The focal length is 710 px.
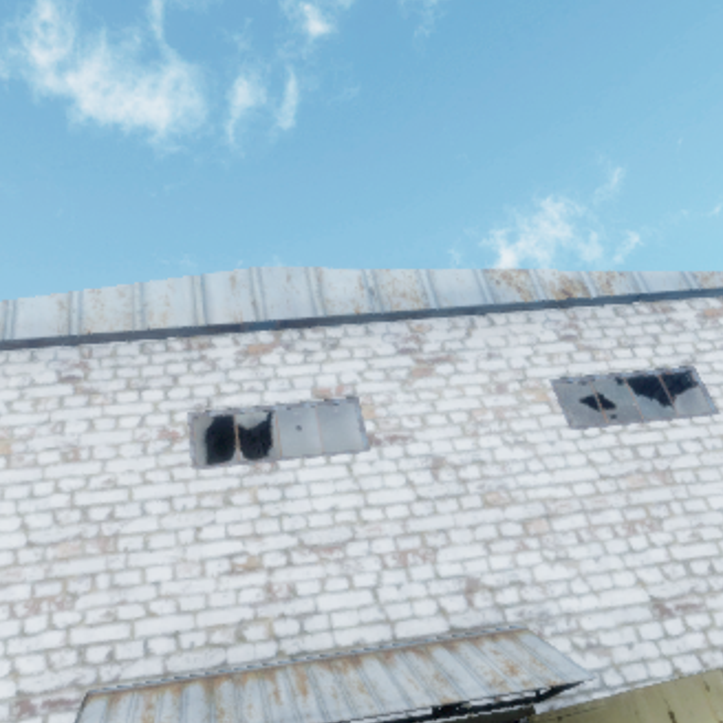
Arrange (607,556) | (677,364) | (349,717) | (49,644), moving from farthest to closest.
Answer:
(677,364) > (607,556) > (49,644) > (349,717)

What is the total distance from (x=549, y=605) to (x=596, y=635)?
737mm

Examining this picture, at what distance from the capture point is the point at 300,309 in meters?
12.7

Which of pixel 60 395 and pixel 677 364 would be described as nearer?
pixel 60 395

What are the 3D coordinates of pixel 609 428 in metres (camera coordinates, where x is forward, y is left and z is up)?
(12.53, -4.24, -1.17)

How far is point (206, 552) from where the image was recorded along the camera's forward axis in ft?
33.7

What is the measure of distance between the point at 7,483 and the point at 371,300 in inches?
268

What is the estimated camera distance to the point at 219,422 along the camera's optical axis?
1628 centimetres

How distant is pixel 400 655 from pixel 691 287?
935 centimetres

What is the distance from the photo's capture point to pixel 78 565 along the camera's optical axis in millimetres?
9869

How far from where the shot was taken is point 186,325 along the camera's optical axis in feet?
39.7

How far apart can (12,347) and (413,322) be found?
7.09 metres

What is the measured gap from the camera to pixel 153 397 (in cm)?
1156

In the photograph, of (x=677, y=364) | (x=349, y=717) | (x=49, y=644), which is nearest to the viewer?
(x=349, y=717)

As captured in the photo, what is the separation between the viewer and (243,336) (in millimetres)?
12520

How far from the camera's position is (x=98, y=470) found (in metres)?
10.7

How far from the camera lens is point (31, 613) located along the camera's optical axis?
30.9ft

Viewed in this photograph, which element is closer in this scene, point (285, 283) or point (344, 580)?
point (344, 580)

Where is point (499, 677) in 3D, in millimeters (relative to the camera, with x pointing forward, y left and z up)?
(8662, -1630, -3819)

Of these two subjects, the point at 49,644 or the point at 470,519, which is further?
the point at 470,519

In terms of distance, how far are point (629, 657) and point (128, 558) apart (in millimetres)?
7301

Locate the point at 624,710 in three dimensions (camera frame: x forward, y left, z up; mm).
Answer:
(8905, -3191, -4284)

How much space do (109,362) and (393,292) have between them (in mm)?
5264
